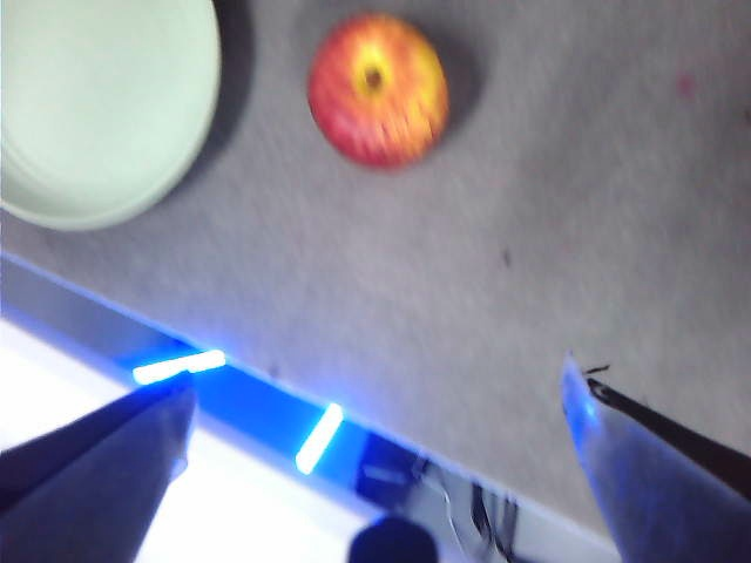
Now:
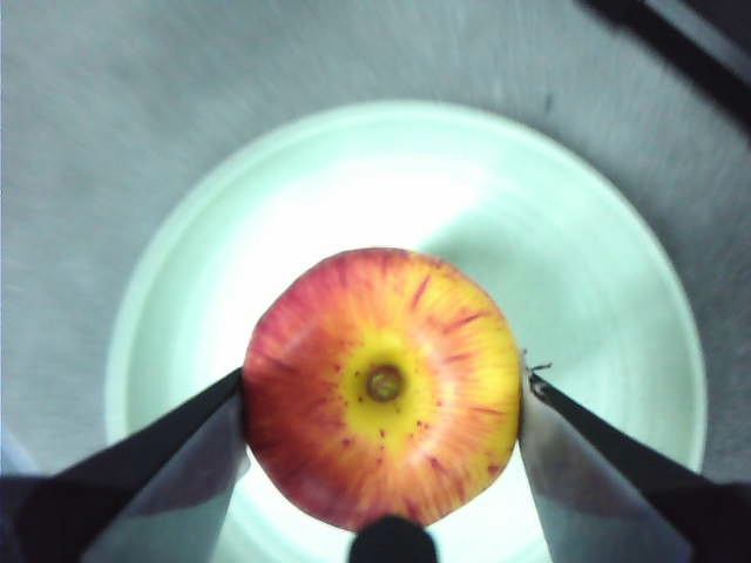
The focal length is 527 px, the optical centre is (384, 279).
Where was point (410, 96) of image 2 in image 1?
out of view
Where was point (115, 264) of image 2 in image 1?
out of view
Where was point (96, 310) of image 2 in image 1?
out of view
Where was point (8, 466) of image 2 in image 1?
out of view
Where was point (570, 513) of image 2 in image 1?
on the gripper
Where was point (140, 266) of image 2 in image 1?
out of view
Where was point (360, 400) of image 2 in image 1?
out of view
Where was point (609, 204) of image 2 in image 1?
out of view
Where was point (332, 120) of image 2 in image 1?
out of view
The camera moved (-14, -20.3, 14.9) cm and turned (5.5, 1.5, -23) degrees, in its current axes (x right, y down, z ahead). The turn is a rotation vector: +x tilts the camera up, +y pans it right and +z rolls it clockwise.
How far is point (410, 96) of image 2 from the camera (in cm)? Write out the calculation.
In image 1: out of view, so can't triangulate
Estimated depth: about 21.6 cm
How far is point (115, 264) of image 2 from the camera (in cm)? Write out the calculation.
In image 1: out of view, so can't triangulate
Estimated depth: about 22.4 cm
